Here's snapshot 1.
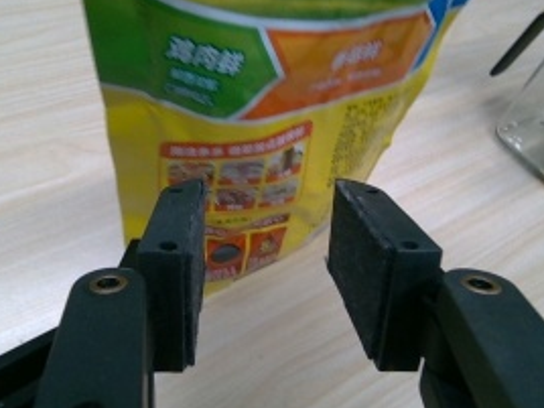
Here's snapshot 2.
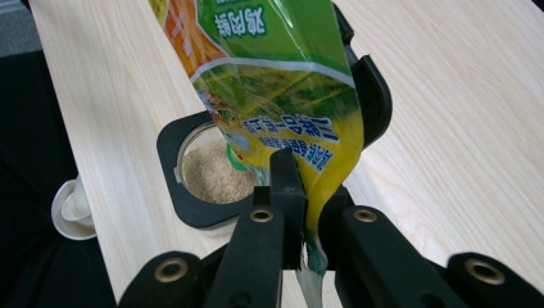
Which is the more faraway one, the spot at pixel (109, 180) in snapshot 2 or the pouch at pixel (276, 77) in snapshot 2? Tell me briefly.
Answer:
The farther one is the spot at pixel (109, 180) in snapshot 2.
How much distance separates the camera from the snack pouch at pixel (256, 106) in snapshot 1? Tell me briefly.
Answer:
124 millimetres or so.
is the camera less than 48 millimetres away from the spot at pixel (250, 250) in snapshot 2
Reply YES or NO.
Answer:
NO.
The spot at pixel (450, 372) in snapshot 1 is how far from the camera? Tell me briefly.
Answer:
Roughly 76 millimetres.
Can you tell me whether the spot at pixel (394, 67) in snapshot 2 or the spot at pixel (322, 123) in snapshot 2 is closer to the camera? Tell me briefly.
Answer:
Pretty sure it's the spot at pixel (322, 123) in snapshot 2.
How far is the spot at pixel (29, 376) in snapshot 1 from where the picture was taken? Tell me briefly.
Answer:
The spot at pixel (29, 376) in snapshot 1 sits about 65 millimetres away.
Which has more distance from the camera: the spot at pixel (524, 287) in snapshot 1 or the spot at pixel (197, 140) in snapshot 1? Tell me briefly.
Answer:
The spot at pixel (524, 287) in snapshot 1 is more distant.
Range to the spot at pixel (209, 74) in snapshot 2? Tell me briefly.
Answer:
The depth is 108 millimetres.
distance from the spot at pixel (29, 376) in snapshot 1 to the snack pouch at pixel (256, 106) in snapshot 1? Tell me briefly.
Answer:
Around 87 millimetres, point to point.
